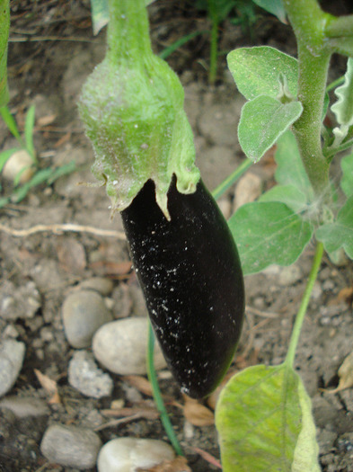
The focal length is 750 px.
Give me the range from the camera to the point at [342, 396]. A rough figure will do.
489 millimetres
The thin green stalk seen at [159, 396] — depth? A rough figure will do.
494 millimetres
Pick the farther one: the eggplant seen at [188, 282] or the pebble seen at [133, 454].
The pebble
